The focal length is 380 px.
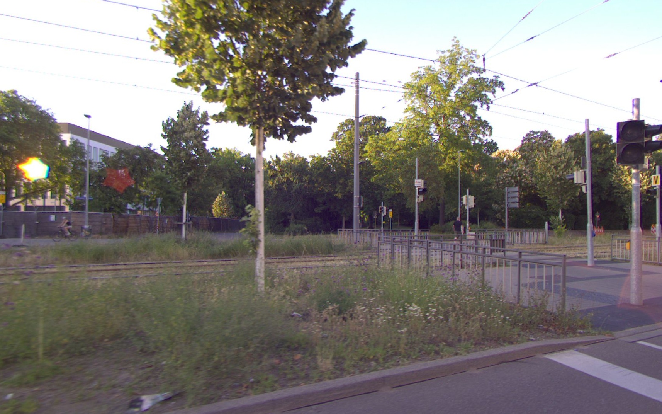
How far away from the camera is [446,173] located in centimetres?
4167

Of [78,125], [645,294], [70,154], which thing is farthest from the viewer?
[78,125]

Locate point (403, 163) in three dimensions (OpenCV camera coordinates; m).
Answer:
(7.50, -4.34, 39.65)

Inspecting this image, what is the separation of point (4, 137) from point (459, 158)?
54.9 m

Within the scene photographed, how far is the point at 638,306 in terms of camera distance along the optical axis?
262 inches

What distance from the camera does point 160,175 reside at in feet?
147

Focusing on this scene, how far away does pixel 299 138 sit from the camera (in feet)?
21.1

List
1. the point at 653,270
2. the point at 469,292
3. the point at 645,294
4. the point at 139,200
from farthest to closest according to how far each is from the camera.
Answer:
the point at 139,200, the point at 653,270, the point at 645,294, the point at 469,292

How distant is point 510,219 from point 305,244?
38.1 m

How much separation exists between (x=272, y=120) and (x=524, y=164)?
46.8 metres

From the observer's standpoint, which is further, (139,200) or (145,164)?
(139,200)

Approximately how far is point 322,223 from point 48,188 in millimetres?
45557

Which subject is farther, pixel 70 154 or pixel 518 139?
pixel 70 154

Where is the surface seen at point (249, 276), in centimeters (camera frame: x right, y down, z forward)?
(-121, 100, 563)

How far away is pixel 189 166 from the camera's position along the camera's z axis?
639 inches

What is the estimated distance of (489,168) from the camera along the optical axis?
43.7 metres

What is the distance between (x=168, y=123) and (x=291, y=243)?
24.6ft

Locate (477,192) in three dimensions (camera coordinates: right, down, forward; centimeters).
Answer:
(1620, -156, 4265)

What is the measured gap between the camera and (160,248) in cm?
1396

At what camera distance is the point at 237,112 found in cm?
498

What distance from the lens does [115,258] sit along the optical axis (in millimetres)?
13463

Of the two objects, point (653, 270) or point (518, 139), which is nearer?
point (653, 270)

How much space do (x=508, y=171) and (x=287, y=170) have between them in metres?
25.5
